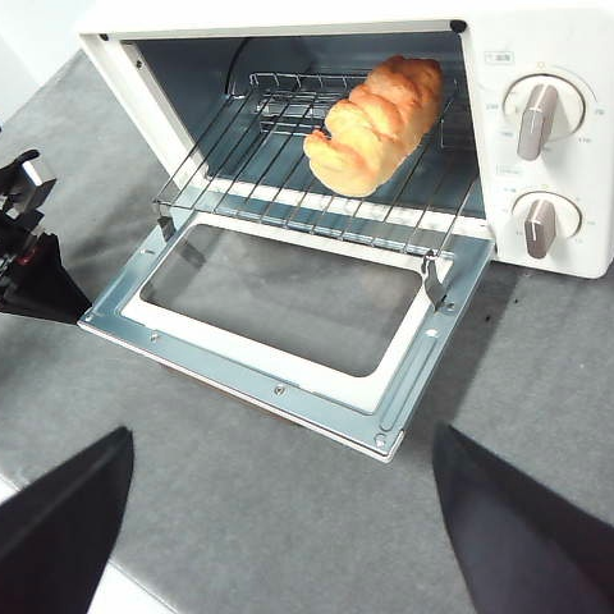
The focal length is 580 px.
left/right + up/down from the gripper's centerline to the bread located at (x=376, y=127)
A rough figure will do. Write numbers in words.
six centimetres right, four centimetres up
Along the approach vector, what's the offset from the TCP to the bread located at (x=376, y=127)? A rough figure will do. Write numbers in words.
twenty-eight centimetres
